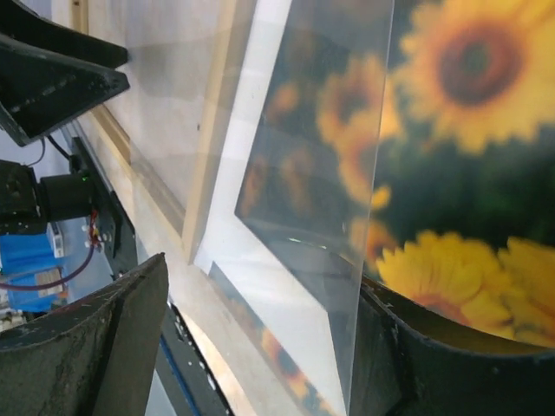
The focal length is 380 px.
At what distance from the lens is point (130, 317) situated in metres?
0.100

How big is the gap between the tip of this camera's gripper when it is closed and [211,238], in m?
0.138

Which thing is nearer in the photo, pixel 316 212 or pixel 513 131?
pixel 513 131

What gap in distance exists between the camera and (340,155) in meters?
0.172

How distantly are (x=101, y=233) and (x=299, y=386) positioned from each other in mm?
388

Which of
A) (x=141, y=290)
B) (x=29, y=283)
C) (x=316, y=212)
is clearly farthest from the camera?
(x=29, y=283)

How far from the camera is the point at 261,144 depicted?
0.705 feet

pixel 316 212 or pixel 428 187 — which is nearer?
pixel 428 187

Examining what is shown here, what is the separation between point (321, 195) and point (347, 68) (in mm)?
59

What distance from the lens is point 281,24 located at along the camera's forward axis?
0.185m

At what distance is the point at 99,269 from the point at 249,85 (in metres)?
0.480

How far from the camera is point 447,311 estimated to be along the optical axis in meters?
0.146

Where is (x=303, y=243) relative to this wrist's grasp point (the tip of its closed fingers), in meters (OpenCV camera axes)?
(0.026, -0.003, 0.053)

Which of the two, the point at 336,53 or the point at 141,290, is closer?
the point at 141,290

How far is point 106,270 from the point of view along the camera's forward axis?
544 millimetres

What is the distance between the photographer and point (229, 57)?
22.5cm

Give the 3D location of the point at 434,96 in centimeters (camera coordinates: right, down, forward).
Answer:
(5.5, -3.9, 13.5)

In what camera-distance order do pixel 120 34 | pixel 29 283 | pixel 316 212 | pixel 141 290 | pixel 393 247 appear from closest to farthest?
pixel 141 290 < pixel 393 247 < pixel 316 212 < pixel 120 34 < pixel 29 283

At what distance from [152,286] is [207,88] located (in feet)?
0.549

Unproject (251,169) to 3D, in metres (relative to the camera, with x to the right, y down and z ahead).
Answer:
(-0.016, -0.023, 0.226)

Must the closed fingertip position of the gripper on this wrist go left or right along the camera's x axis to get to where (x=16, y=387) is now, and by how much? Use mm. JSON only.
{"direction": "left", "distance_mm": 25}

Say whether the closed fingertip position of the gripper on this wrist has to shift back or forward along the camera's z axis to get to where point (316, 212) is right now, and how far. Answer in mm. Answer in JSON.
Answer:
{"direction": "forward", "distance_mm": 41}

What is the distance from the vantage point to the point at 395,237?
158mm

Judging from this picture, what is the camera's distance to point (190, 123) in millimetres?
277

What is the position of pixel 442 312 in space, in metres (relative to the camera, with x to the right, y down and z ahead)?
(0.063, 0.040, 0.147)

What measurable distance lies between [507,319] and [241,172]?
0.157 meters

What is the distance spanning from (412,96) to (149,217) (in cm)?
30.6
